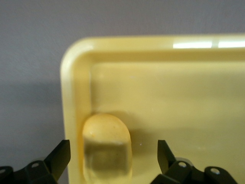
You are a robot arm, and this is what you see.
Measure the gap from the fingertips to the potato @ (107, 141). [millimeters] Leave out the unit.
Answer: 11
